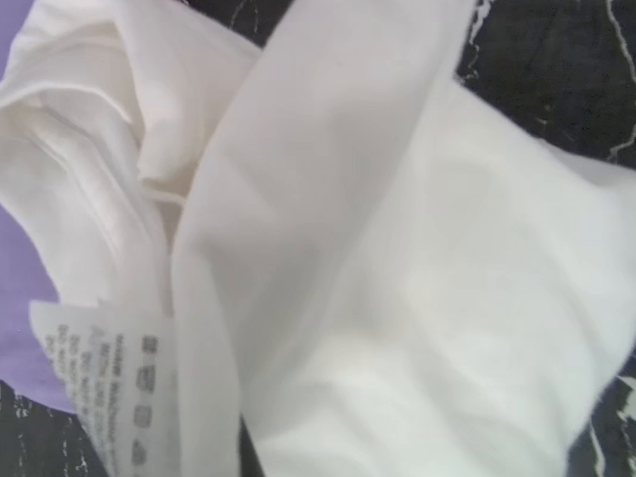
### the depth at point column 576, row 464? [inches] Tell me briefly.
Depth: 8 in.

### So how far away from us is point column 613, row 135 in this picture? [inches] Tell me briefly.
7 in or so.

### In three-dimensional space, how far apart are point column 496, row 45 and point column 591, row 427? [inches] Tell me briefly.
They're about 6 in apart.

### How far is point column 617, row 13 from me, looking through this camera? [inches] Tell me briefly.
Maybe 7 in.

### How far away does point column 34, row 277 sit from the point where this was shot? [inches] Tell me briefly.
Depth: 6 in.

